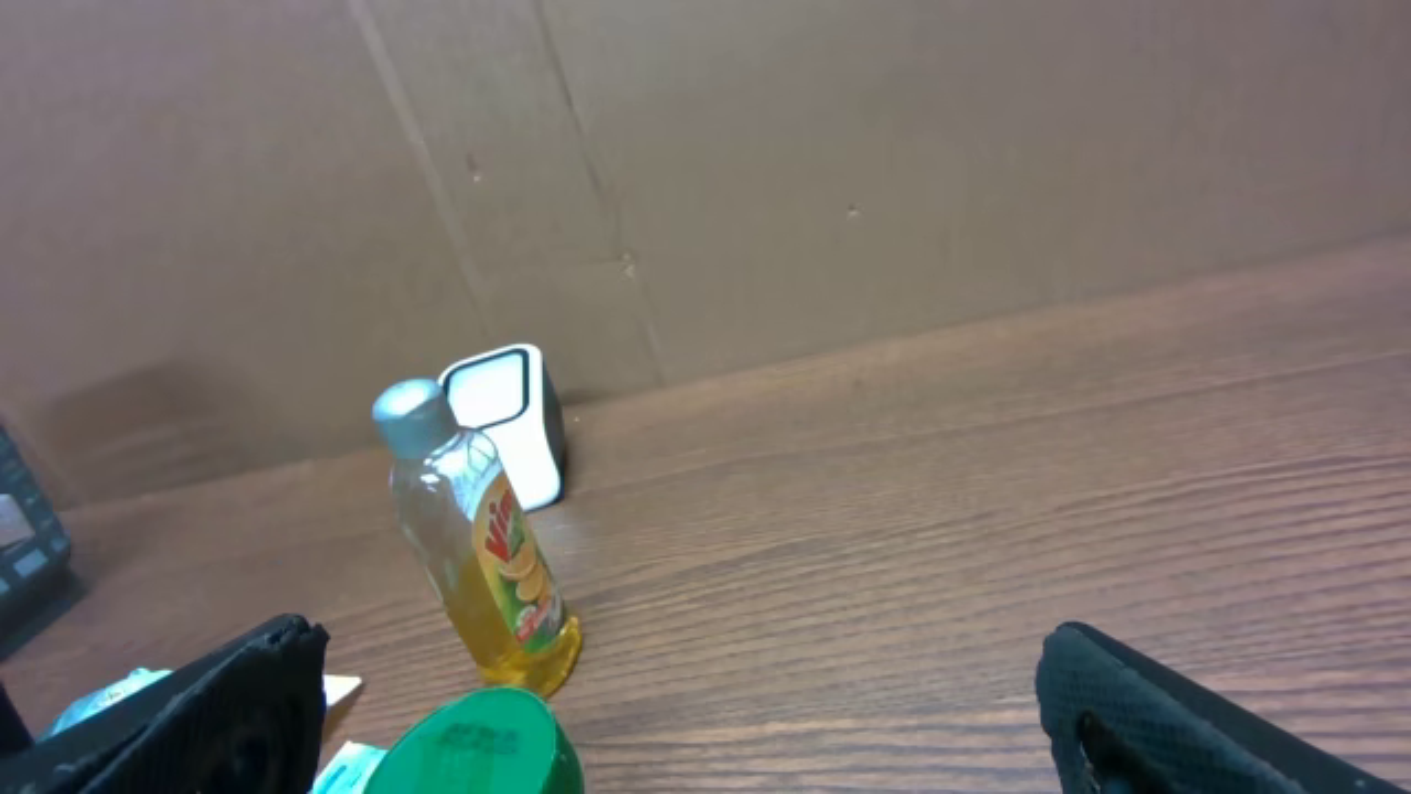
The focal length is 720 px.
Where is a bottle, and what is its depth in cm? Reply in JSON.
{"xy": [464, 519], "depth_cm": 31.5}
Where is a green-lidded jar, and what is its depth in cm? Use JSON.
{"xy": [488, 748], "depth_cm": 22.6}
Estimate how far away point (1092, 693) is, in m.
0.08
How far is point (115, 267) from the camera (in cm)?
68.0
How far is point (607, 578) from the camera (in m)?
0.42
